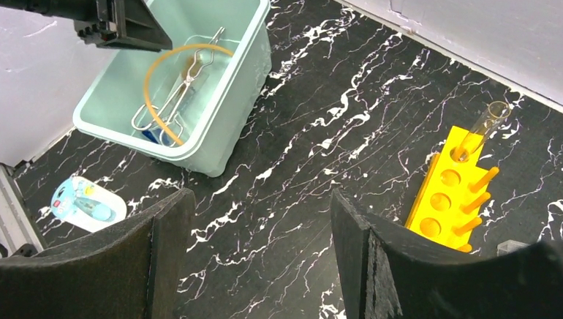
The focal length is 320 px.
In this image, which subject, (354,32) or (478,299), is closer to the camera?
(478,299)

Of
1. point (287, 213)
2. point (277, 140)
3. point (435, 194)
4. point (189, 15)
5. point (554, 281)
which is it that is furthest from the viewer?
point (189, 15)

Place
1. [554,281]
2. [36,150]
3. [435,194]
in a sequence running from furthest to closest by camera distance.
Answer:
[36,150] → [435,194] → [554,281]

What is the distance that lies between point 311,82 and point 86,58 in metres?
0.459

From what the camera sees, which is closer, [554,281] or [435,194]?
[554,281]

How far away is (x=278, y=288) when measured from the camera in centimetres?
43.6

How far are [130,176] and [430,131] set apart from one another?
1.667 ft

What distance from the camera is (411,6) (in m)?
0.552

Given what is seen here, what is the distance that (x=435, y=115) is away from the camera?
49.5 centimetres

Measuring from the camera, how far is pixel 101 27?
34.3 cm

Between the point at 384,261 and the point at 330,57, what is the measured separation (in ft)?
1.805

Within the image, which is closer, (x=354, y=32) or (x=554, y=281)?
(x=554, y=281)

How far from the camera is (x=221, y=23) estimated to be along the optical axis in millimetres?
557

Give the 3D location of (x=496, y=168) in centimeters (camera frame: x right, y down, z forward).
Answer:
(24.8, 1.1, 36.7)

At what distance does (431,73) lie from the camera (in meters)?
0.527

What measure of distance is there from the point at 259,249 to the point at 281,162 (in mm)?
141

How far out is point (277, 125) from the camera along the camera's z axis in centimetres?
54.3

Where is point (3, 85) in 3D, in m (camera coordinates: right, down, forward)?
(-0.504, -0.134, 0.560)

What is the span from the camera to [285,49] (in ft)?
2.000

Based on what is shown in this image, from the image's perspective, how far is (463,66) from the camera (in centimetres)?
52.0

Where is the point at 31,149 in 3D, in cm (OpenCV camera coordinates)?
(-53.9, -2.1, 66.7)

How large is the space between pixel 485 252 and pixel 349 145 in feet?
0.749

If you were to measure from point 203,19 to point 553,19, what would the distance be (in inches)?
20.49
